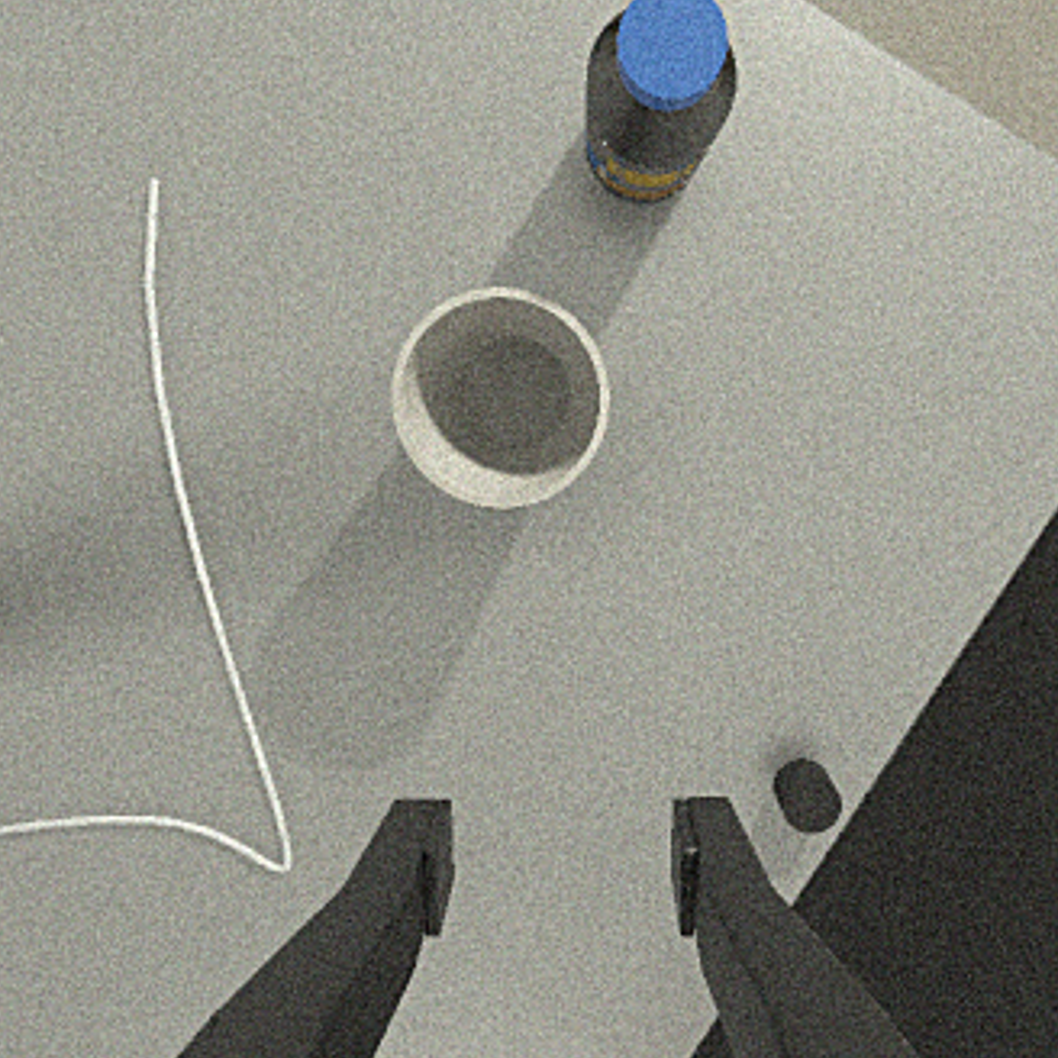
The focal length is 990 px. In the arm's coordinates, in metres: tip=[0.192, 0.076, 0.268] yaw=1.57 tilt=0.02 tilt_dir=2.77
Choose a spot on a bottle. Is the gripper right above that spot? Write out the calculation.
Bottle: at (659, 91)
Going straight down, the gripper lands at: (575, 527)
Offset right in the image ≈ 0.026 m
Offset up in the image ≈ 0.143 m
Image right, in the arm's axes = (cos(yaw), sin(yaw)) = (cos(1.57), sin(1.57)) = (0.001, 1.000)
Image up, in the arm's axes = (-sin(yaw), cos(yaw)) = (-1.000, 0.001)
Move = offset right × image right + offset up × image up = 0.026 × (0.001, 1.000) + 0.143 × (-1.000, 0.001) = (-0.143, 0.026) m
New position = tip + move = (0.192, 0.076) + (-0.143, 0.026) = (0.049, 0.102) m
Distance to move = √((-0.143)² + 0.026²) = 0.145 m
Lined up (within 0.02 m)? 0.145 ≥ 0.02, so no
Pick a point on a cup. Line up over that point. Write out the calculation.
Cup: at (501, 398)
Going straight down, the gripper lands at: (575, 527)
Offset right in the image ≈ -0.030 m
Offset up in the image ≈ 0.055 m
Image right, in the arm's axes = (cos(yaw), sin(yaw)) = (cos(1.57), sin(1.57)) = (0.001, 1.000)
Image up, in the arm's axes = (-sin(yaw), cos(yaw)) = (-1.000, 0.001)
Move = offset right × image right + offset up × image up = -0.030 × (0.001, 1.000) + 0.055 × (-1.000, 0.001) = (-0.055, -0.030) m
New position = tip + move = (0.192, 0.076) + (-0.055, -0.030) = (0.137, 0.046) m
Distance to move = √((-0.055)² + (-0.030)²) = 0.063 m
Already lined up (within 0.02 m)? 0.063 ≥ 0.02, so no
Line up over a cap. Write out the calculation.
Cap: at (808, 795)
Going straight down, the gripper lands at: (575, 527)
Offset right in the image ≈ 0.100 m
Offset up in the image ≈ -0.114 m
Image right, in the arm's axes = (cos(yaw), sin(yaw)) = (cos(1.57), sin(1.57)) = (0.001, 1.000)
Image up, in the arm's axes = (-sin(yaw), cos(yaw)) = (-1.000, 0.001)
Move = offset right × image right + offset up × image up = 0.100 × (0.001, 1.000) + (-0.114) × (-1.000, 0.001) = (0.114, 0.100) m
New position = tip + move = (0.192, 0.076) + (0.114, 0.100) = (0.306, 0.176) m
Distance to move = √(0.114² + 0.100²) = 0.152 m
Already lined up (within 0.02 m)? 0.152 ≥ 0.02, so no
